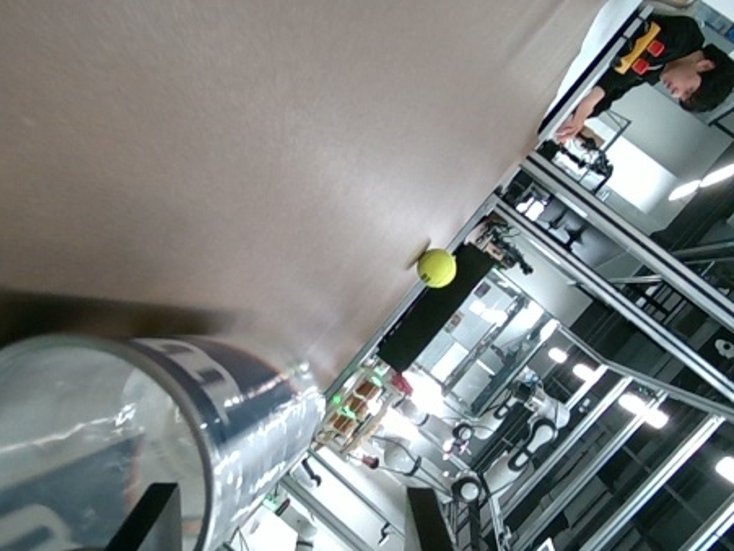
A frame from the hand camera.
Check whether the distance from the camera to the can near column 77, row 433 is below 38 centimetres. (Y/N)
Y

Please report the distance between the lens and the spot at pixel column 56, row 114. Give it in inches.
4.8 inches

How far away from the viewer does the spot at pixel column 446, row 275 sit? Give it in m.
1.098 metres

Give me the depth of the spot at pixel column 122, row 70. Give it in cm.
12.9 centimetres

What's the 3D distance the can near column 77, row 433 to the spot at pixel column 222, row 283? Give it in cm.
9.6 centimetres

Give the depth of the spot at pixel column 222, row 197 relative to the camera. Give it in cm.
21.5 centimetres

